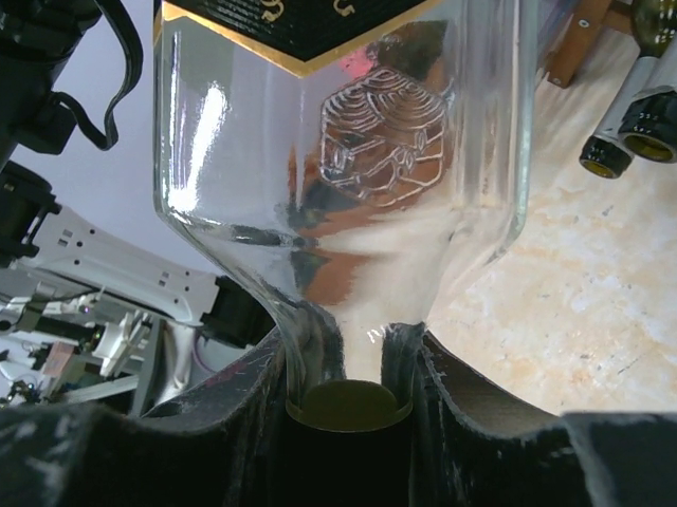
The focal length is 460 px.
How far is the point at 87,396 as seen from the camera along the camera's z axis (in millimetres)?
2923

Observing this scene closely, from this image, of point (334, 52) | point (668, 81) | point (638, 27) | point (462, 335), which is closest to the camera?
point (334, 52)

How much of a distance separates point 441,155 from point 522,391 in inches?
12.50

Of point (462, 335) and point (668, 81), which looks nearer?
point (668, 81)

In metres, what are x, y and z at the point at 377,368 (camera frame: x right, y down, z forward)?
(0.008, 0.024, 0.095)

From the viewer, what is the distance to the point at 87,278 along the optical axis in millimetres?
488

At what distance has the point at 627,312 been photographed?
0.300m

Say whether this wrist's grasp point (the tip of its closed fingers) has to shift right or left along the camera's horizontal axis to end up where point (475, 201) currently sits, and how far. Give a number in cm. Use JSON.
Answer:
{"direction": "right", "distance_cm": 1.9}

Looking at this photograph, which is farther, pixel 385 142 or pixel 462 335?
pixel 462 335

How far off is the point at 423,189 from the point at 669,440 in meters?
0.051

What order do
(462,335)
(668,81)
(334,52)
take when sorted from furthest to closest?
(462,335) → (668,81) → (334,52)

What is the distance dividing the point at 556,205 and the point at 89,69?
2.256 ft

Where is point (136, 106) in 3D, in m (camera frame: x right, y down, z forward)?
(-0.320, -0.236, 0.747)

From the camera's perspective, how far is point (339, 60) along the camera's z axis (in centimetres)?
7.4

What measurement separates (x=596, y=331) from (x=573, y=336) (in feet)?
0.055

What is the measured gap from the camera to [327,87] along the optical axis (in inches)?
2.92

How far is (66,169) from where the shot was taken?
2.508 ft

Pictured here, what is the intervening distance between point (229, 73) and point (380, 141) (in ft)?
0.090

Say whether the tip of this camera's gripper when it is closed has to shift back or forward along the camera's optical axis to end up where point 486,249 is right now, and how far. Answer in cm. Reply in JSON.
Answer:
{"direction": "back", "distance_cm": 6.4}

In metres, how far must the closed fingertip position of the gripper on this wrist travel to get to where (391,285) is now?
0.068

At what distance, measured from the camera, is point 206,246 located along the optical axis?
83 mm

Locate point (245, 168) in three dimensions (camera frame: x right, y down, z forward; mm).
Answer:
(-15, -14, 78)

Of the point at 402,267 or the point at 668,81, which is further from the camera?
the point at 668,81

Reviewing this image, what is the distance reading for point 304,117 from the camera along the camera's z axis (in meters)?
0.075

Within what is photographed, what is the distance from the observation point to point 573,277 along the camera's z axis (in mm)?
345

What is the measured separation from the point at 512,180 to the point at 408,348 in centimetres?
4.0

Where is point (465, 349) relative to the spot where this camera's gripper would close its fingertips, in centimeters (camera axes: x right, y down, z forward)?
(11.0, 6.4, 25.4)
